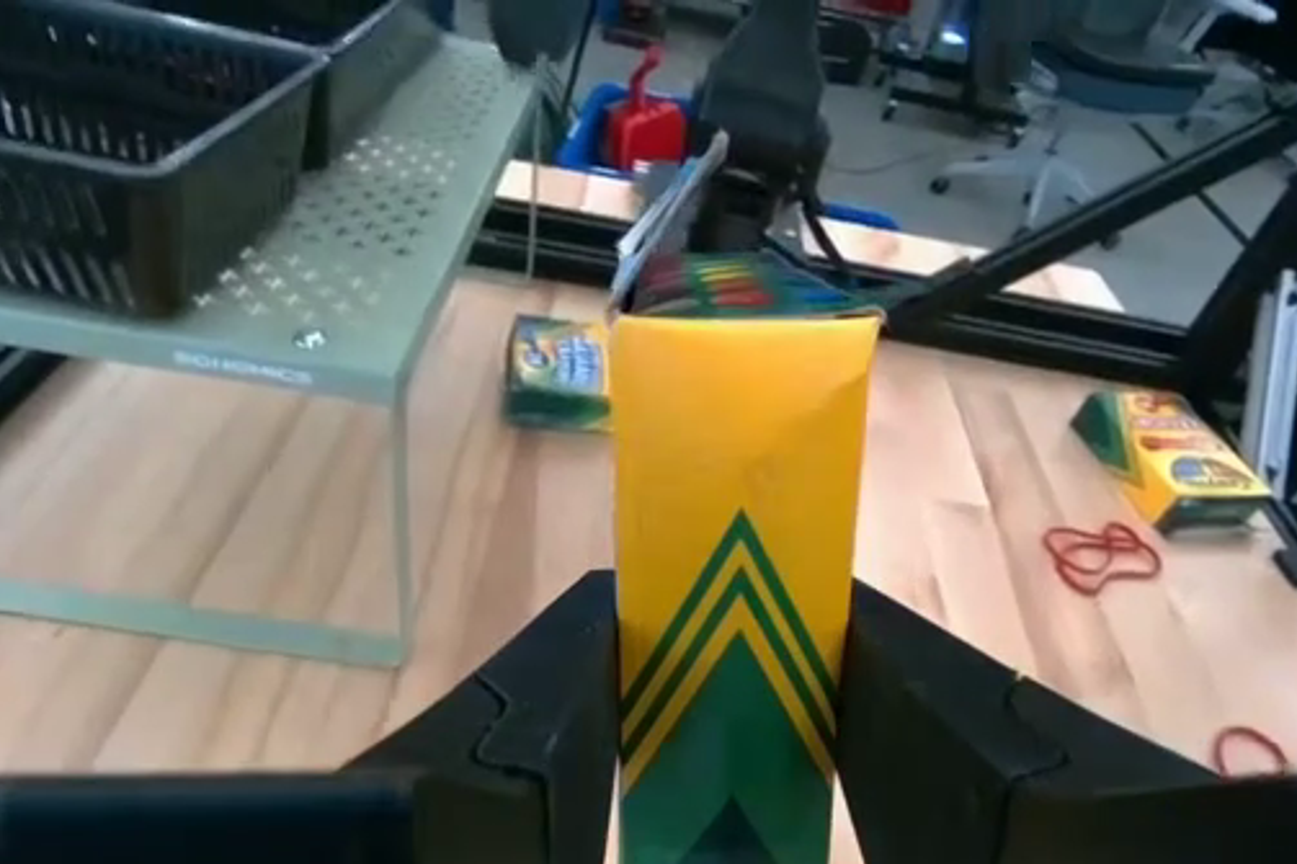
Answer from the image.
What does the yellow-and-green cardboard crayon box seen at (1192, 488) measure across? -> 0.111 meters
